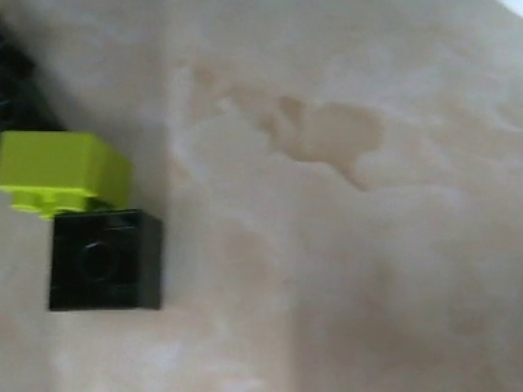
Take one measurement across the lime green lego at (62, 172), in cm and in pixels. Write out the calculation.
True span ≈ 2.5 cm
Edges: (62, 133), (62, 211)
Span in pixels = 211 - 133 = 78 px
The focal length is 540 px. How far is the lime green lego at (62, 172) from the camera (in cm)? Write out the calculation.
Distance from the camera = focal length * true span / span in pixels = 540 * 2.5 / 78 = 17.3 cm
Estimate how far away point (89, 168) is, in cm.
17.0
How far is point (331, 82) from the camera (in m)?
0.193
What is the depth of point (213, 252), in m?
0.189
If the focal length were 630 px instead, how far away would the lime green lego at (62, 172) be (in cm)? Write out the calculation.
Distance from the camera = focal length * true span / span in pixels = 630 * 2.5 / 78 = 20.2 cm
